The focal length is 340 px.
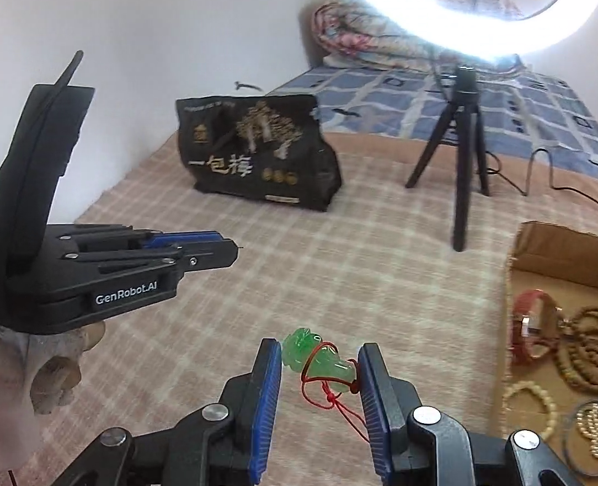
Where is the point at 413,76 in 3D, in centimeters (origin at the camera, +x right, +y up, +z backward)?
(35.8, 53.9, -95.0)

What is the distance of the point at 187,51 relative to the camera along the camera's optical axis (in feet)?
2.152

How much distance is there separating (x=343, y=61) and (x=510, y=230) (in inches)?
37.12

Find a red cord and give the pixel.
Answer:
(332, 398)

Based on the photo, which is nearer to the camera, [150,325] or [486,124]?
[150,325]

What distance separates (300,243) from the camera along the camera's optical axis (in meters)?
0.392

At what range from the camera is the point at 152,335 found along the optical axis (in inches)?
12.52

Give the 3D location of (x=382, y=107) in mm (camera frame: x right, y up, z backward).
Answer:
(190, 317, -729)

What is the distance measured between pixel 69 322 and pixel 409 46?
116.2 cm

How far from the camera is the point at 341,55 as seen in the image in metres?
1.049

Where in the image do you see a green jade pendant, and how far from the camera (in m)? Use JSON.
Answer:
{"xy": [313, 353], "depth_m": 0.126}

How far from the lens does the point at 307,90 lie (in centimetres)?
92.7

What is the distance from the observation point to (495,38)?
239 mm

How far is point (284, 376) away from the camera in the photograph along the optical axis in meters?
0.267

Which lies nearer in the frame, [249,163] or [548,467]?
[548,467]

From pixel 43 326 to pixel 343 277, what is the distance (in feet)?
0.919

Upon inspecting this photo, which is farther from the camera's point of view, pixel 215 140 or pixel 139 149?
pixel 139 149

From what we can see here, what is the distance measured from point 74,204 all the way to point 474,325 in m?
0.634

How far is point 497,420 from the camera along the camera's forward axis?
167 mm
